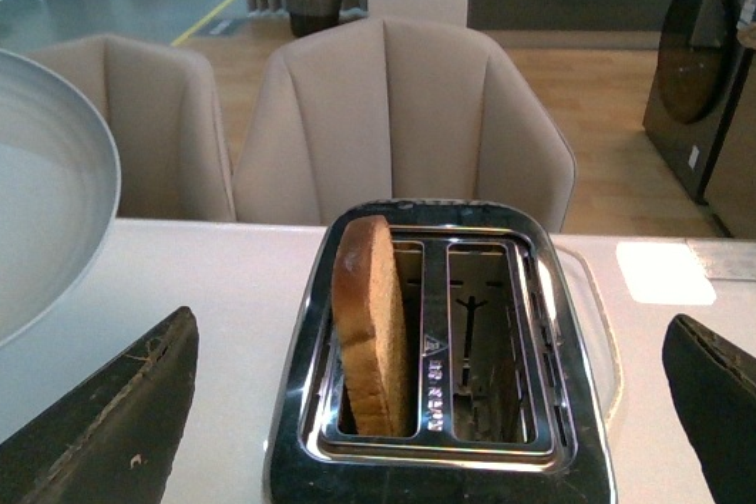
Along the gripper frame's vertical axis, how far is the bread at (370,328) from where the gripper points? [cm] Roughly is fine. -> Down: 12 cm.
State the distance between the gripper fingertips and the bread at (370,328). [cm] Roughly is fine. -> 17 cm.
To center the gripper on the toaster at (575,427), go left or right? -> Right.
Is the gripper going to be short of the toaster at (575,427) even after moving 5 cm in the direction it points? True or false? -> True.
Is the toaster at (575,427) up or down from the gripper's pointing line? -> Down.
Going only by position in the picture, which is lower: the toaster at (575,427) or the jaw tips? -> The toaster at (575,427).
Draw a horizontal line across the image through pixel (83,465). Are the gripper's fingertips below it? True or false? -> False.
